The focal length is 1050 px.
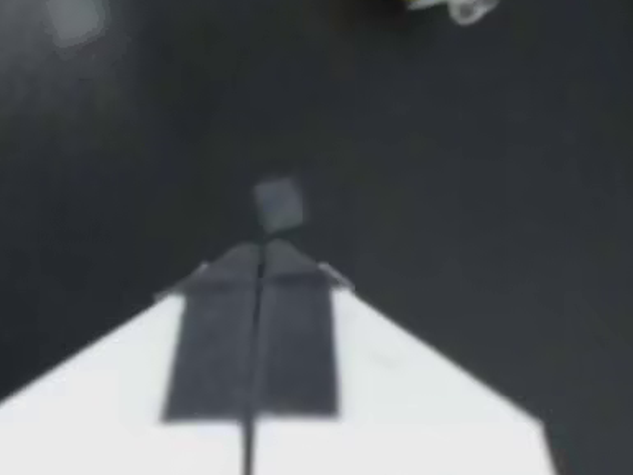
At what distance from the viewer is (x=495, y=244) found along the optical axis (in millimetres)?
478

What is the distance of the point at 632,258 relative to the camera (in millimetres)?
509

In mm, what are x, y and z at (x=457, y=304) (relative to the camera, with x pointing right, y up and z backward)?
(62, -30, -462)

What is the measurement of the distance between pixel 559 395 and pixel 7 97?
0.886 ft

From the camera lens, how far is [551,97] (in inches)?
19.98

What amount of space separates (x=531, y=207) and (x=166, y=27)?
187mm

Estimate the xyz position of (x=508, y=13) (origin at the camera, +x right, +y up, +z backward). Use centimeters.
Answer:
(9.0, 10.5, -50.5)

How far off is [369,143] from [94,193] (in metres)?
0.125

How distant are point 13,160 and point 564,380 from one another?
259mm

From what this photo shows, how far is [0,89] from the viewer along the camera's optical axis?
391 mm

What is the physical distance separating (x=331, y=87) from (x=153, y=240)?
10.8 cm

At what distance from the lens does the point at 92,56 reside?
40.9cm

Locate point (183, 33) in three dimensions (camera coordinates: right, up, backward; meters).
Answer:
(-0.054, 0.083, -0.428)

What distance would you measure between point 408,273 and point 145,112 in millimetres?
132

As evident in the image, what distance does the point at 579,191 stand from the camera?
505 mm

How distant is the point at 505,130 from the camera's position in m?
0.492

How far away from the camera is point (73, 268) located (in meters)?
0.389

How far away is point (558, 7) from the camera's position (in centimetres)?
51.9
